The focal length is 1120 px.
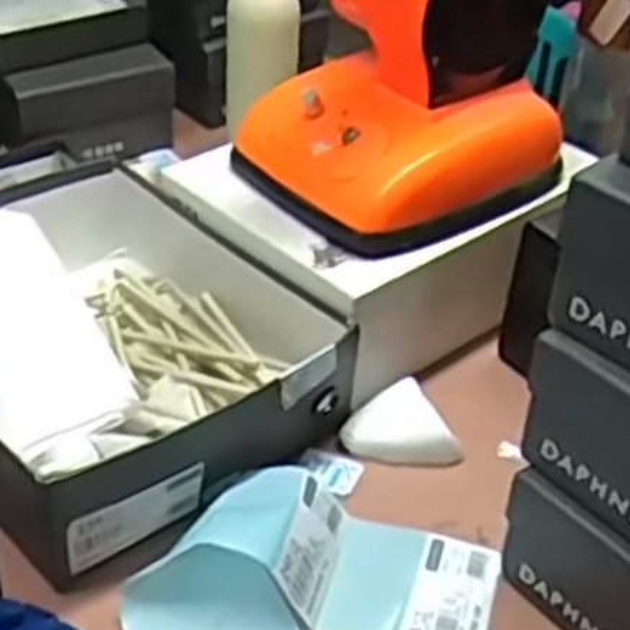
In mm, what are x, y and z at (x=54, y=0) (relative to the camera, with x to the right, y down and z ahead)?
(-271, -326, 1170)

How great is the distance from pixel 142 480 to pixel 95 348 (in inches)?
4.17

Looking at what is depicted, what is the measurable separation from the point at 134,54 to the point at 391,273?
1.431 feet

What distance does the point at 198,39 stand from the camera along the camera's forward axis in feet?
3.609

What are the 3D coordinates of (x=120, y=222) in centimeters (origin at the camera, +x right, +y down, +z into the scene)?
(-18.6, -8.8, 106.5)

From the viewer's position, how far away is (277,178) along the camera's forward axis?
2.741 ft

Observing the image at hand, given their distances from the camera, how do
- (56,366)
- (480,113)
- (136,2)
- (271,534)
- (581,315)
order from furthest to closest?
(136,2) → (480,113) → (56,366) → (271,534) → (581,315)

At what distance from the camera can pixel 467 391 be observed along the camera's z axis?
2.877 ft

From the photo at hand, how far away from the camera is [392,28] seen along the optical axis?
0.803 m

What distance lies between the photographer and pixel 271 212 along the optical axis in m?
0.833

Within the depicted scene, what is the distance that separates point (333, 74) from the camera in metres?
0.848

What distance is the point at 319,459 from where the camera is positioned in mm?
789

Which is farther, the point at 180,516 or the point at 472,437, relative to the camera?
the point at 472,437

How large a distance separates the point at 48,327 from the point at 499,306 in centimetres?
33.6

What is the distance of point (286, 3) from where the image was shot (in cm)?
101.1

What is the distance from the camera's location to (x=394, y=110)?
0.818m

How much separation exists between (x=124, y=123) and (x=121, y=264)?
0.213 metres

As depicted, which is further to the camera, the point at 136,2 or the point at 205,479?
the point at 136,2

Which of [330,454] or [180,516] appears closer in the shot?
[180,516]

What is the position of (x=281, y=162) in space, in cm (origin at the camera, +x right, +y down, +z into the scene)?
(-2.5, -11.2, 83.4)

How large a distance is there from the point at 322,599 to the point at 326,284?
216mm

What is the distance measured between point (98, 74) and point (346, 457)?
1.602 ft

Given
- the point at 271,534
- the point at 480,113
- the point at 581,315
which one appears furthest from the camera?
the point at 480,113
